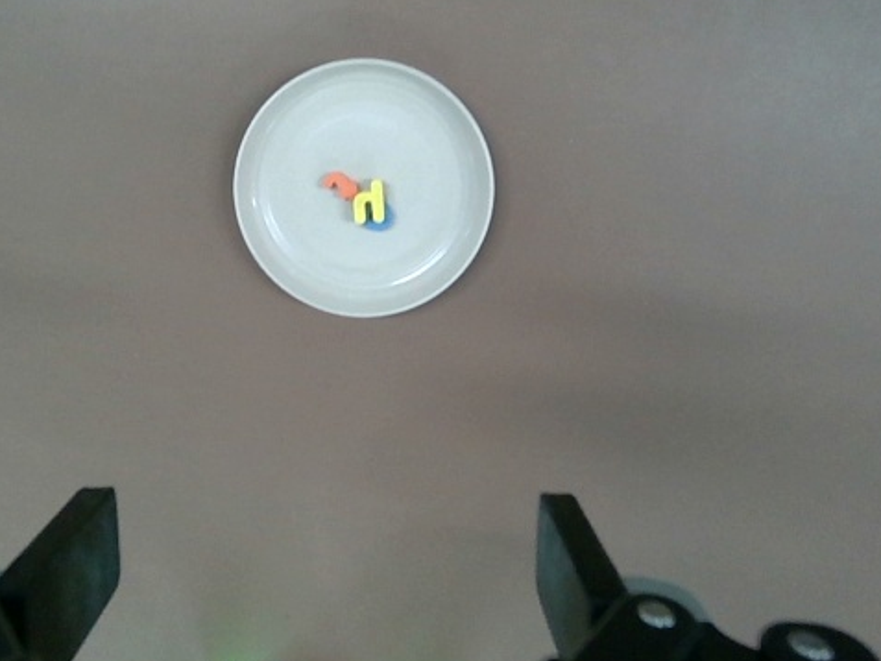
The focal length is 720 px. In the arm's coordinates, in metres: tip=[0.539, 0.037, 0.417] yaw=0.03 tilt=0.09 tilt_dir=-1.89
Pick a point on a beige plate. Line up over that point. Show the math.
Beige plate: at (313, 126)
Going straight down, the gripper lands at: (377, 224)
Gap right in the picture ~ -0.049 m
Gap up in the picture ~ 0.074 m
Picture right, in the arm's axes = (cos(yaw), sin(yaw)) = (cos(0.03), sin(0.03)) = (1.000, 0.030)
Picture up, in the arm's axes = (-sin(yaw), cos(yaw)) = (-0.030, 1.000)
Move = gap right * picture right + gap up * picture up = -0.049 * (1.000, 0.030) + 0.074 * (-0.030, 1.000) = (-0.051, 0.073) m
New position = tip + move = (0.539, 0.037) + (-0.051, 0.073) = (0.488, 0.110) m
Distance to move = sqrt((-0.051)**2 + 0.073**2) = 0.089 m
Lined up to begin with (within 0.02 m)? 0.089 >= 0.02, so no
